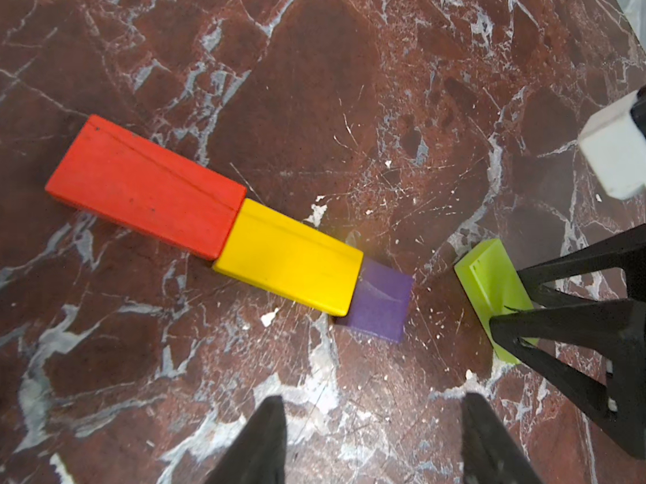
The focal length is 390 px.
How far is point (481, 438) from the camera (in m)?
0.078
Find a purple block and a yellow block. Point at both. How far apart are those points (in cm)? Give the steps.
Purple block: at (377, 299), depth ≈ 18.1 cm
Yellow block: at (291, 261), depth ≈ 16.5 cm
Difference in the image plane ≈ 4.1 cm
Depth difference = 18.1 - 16.5 = 1.6 cm
Distance = √(difference in the image plane² + depth difference²) = √(4.1² + 1.6²) = 4.4 cm
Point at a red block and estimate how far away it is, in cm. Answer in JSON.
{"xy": [146, 185], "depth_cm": 14.4}
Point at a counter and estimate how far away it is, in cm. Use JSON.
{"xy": [363, 59], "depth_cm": 22.4}
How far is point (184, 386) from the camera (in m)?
0.149
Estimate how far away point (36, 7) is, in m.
0.150
